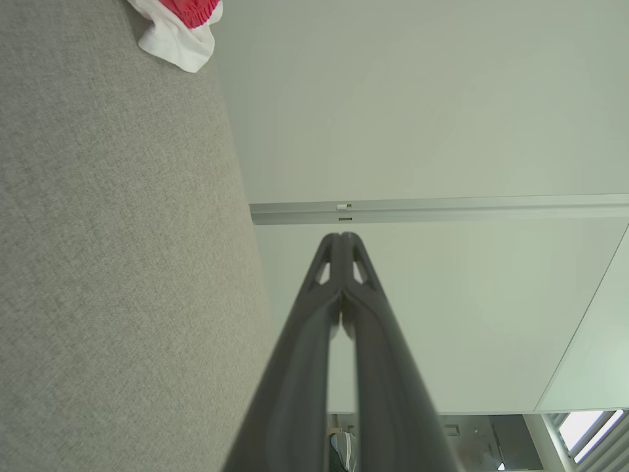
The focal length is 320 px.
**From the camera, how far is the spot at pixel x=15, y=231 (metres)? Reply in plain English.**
The spot at pixel x=15, y=231 lies at roughly 0.126 m from the camera.

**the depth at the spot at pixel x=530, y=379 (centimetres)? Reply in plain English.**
The depth of the spot at pixel x=530, y=379 is 105.1 cm.

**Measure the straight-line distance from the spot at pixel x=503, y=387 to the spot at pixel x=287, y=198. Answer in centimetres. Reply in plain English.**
The vector from the spot at pixel x=503, y=387 to the spot at pixel x=287, y=198 has a length of 101.6 cm.

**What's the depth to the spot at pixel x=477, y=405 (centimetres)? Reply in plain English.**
In camera coordinates, the spot at pixel x=477, y=405 has a depth of 116.8 cm.

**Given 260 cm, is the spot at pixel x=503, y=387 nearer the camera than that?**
yes

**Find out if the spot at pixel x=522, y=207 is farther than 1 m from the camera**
no

